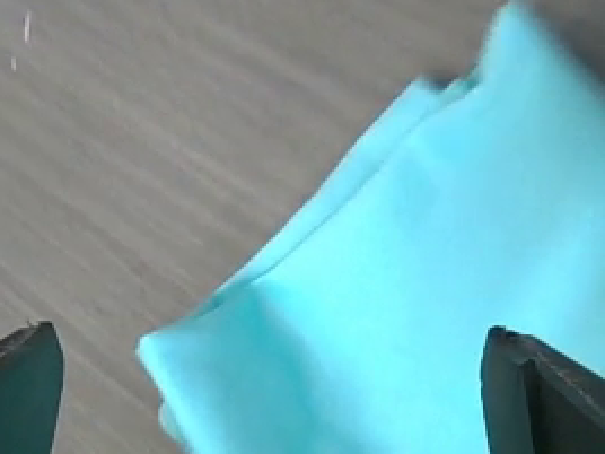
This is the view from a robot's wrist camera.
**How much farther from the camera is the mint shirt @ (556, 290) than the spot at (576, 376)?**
146 mm

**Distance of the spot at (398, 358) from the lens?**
284 mm

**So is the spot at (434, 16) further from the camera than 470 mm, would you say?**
no

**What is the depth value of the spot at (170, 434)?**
360 mm

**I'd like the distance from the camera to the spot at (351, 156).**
312 mm

